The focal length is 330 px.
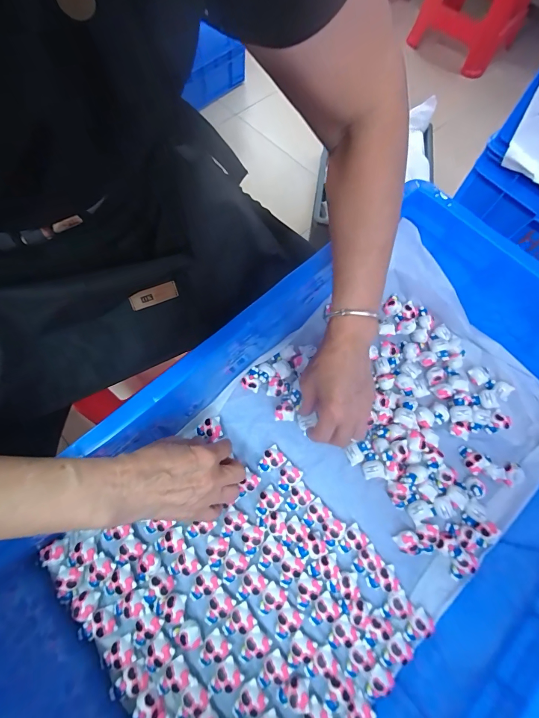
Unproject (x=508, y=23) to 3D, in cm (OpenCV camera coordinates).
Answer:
(116.1, -162.8, 160.2)

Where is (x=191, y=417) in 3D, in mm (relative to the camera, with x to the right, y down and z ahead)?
(-102, 77, 430)

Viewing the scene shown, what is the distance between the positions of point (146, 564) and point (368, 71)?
0.493 metres

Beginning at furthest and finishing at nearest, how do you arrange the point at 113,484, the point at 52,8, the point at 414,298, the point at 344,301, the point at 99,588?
1. the point at 414,298
2. the point at 99,588
3. the point at 344,301
4. the point at 113,484
5. the point at 52,8

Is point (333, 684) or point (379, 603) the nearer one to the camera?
point (333, 684)

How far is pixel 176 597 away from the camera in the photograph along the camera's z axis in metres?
0.356

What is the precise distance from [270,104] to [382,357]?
1250 mm

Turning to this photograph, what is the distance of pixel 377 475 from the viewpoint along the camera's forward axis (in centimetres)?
41.3

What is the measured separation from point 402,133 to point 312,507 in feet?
1.281

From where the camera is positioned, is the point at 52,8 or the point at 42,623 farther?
the point at 42,623

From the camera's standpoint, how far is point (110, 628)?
34.4 centimetres

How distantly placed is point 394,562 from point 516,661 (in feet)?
0.435

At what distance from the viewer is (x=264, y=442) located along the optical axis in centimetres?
43.1

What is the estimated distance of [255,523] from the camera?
1.295ft

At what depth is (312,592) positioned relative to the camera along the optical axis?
0.361 metres

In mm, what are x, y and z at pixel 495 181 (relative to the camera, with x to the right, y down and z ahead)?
(384, -301, 560)

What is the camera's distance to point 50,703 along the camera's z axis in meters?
0.302

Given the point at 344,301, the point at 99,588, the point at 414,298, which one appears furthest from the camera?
the point at 414,298

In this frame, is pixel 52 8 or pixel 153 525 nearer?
pixel 52 8

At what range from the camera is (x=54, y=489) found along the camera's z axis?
0.236 metres

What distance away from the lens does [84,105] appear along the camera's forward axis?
7.12 inches

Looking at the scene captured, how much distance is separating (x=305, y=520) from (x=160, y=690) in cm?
21.7

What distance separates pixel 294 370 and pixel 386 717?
0.373 m
